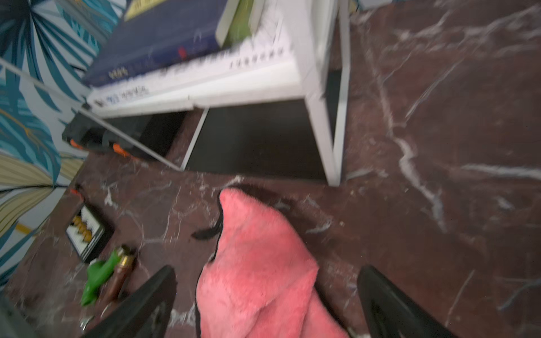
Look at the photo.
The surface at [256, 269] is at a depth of 200 mm.
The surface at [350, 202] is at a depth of 246 mm.
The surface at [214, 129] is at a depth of 397 mm.
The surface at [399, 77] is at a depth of 293 mm.
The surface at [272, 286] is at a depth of 187 mm.
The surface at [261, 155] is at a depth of 326 mm.
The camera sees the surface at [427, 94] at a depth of 265 mm.
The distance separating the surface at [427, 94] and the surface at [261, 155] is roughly 253 mm.
